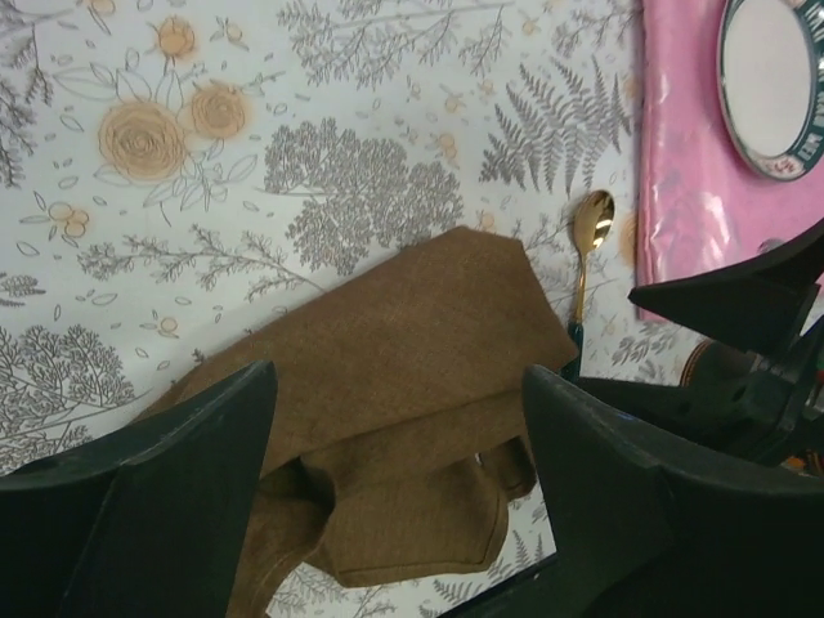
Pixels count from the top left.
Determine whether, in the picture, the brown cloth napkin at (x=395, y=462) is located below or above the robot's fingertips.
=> The brown cloth napkin at (x=395, y=462) appears below the robot's fingertips in the picture.
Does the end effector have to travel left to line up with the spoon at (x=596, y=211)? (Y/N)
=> N
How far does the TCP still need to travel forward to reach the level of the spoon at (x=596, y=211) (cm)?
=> I'd say 21.0cm.
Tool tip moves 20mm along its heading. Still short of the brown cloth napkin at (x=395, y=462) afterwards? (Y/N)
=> Y
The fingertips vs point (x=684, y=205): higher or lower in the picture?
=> The fingertips are lower in the picture.
